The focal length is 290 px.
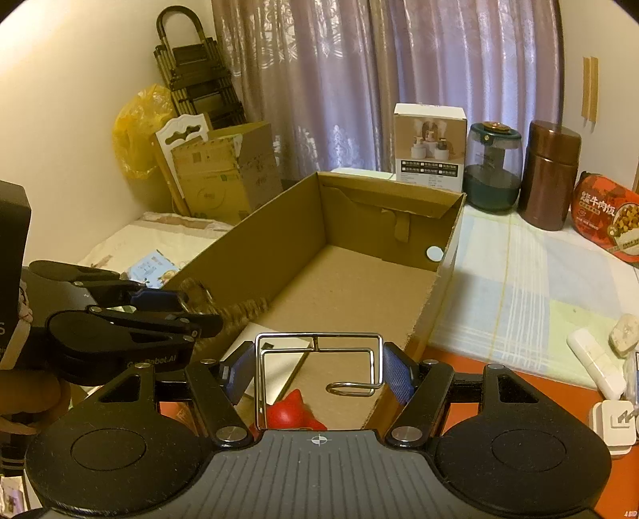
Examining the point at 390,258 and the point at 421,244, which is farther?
the point at 390,258

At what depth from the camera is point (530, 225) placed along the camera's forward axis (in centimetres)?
45.5

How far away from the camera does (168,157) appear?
1150mm

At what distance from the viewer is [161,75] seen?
121.9 cm

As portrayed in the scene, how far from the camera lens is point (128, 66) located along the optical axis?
3.404 feet

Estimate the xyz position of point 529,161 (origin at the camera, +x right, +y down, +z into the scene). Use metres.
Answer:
(0.384, -0.209, 0.414)

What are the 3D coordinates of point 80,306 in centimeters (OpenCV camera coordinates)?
(-13.4, 1.7, 12.9)

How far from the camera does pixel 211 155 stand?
1.056 metres

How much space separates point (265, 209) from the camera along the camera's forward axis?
0.343 m

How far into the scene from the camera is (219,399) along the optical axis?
2.83 inches

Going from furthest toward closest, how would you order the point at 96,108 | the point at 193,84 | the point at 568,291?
the point at 193,84, the point at 96,108, the point at 568,291

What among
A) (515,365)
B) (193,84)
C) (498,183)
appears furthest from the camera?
(193,84)

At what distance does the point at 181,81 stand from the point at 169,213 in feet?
2.562

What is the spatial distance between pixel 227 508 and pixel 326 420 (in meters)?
0.250

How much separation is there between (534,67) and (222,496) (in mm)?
1532

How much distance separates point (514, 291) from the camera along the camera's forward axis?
347 mm

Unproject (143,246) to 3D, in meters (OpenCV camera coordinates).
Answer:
(-0.766, -0.129, 1.149)

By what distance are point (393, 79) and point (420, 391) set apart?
142.6cm

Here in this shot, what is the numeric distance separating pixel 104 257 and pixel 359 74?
4.996 ft

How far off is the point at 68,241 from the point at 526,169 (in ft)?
5.748

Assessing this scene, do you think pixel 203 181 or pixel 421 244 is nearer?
pixel 421 244

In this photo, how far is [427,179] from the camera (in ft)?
1.672

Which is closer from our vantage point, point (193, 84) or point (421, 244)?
point (421, 244)
